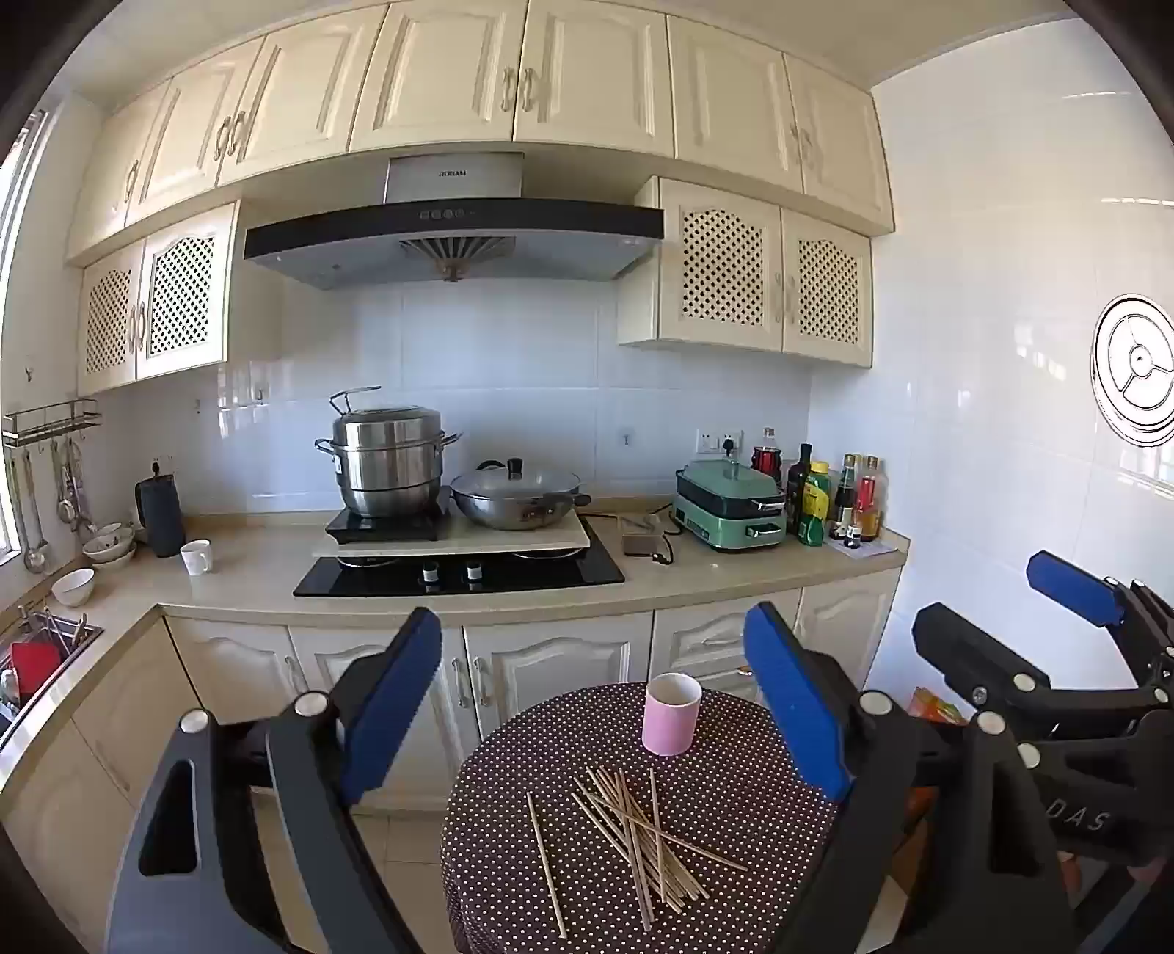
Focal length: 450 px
If the pink cup rested centered on top of the steel pot at 503,498, would it hide the steel pot at 503,498 from a camera looking straight down? no
If a list named the steel pot at 503,498 as the compact one and the pink cup as the bulky one, would the list contain an error? yes
